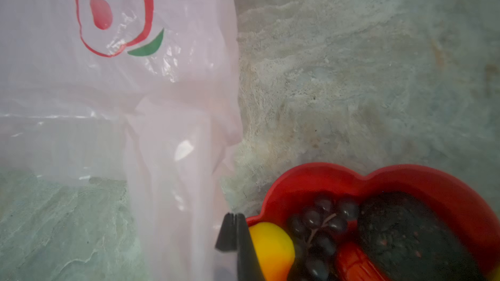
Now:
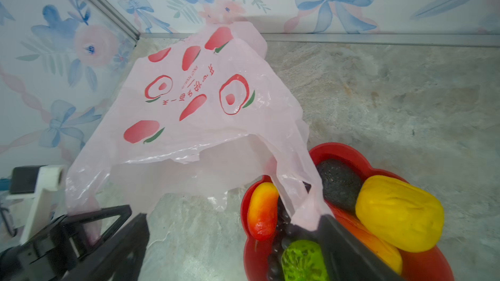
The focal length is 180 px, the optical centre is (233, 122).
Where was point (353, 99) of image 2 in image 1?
[446, 73]
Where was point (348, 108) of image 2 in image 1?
[432, 90]
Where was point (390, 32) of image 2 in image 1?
out of view
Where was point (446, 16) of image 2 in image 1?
out of view
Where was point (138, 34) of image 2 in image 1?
out of view
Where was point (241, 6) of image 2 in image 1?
out of view
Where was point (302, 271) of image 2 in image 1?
out of view
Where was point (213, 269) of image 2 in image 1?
out of view
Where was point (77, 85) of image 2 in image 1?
out of view
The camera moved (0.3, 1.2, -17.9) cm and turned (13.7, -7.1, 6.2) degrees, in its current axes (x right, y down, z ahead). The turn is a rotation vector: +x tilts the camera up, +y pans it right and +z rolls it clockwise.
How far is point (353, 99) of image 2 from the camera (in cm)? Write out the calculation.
In image 1: (446, 73)
Lens distortion: small
Without the rotation = (446, 73) rotated by (-13.7, 7.1, -6.2) degrees = (488, 87)
Disparity in x = 488 - 353 = 135 px
Pixels from centre = 488 - 233 = 255 px
Depth = (focal length · move right - pixels from centre · move ahead) / disparity = (180 · 0.3 - 255 · (-17.9)) / 135 = (54 - (-4564.5)) / 135 = 4618.5 / 135 = 34.2 cm
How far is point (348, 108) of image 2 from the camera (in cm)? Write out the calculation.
In image 1: (432, 90)
Lens distortion: small
Without the rotation = (432, 90) rotated by (-13.7, 7.1, -6.2) degrees = (479, 106)
Disparity in x = 479 - 348 = 131 px
Pixels from centre = 479 - 233 = 246 px
Depth = (focal length · move right - pixels from centre · move ahead) / disparity = (180 · 0.3 - 246 · (-17.9)) / 131 = (54 - (-4403.4)) / 131 = 4457.4 / 131 = 34.0 cm
